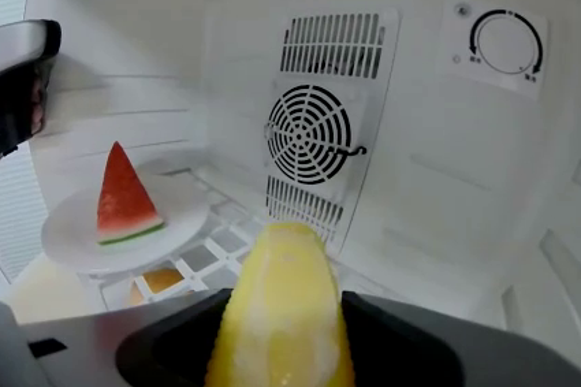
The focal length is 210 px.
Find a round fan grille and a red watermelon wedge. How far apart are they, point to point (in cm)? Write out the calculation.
Round fan grille: at (308, 126), depth ≈ 15.6 cm
Red watermelon wedge: at (125, 211), depth ≈ 12.9 cm
Difference in the image plane ≈ 15.1 cm
Depth difference = 15.6 - 12.9 = 2.7 cm
Straight-line distance = √(difference in the image plane² + depth difference²) = √(15.1² + 2.7²) = 15.3 cm
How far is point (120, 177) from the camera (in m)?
0.128
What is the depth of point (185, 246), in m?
0.147
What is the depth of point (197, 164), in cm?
27.9
